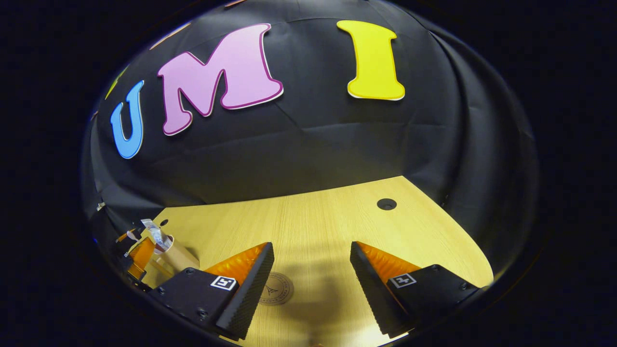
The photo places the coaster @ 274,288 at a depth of 7.8 in.
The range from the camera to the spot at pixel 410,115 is 13.7 in.
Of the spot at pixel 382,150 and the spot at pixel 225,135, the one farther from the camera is the spot at pixel 382,150.
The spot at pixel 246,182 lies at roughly 17.7 in from the camera.
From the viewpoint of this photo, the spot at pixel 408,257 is 8.0 in away.
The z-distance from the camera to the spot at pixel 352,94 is 12.5 in.
